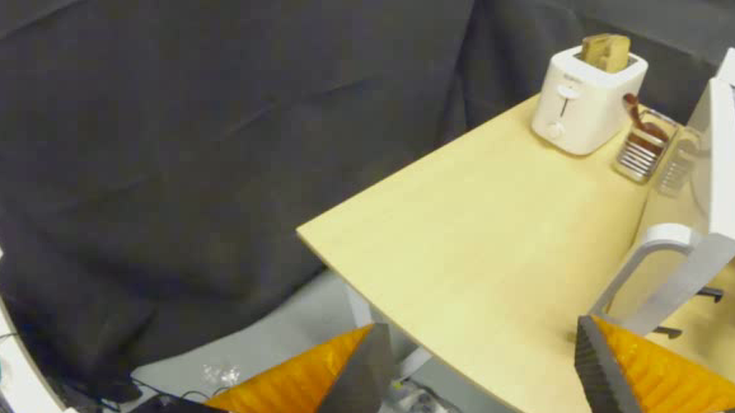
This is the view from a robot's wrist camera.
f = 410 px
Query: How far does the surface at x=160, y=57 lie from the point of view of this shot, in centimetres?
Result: I'd estimate 58.0 centimetres.
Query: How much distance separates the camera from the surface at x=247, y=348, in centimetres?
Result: Somewhere near 113.4 centimetres.
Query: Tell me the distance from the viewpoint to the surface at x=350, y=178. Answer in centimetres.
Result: 105.9 centimetres or so.
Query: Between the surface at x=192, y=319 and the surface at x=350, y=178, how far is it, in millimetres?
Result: Approximately 617 millimetres.
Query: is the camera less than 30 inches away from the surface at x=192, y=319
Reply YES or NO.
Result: NO
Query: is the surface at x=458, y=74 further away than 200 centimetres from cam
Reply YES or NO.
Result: NO
